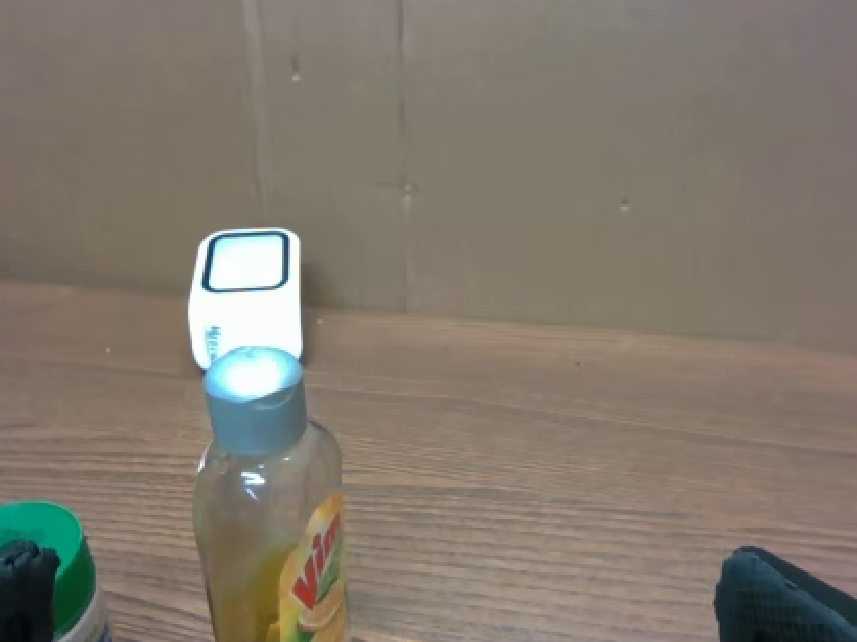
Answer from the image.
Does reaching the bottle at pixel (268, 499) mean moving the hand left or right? left
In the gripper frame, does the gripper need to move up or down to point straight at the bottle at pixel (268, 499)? down
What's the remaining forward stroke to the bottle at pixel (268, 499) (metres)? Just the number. 0.098
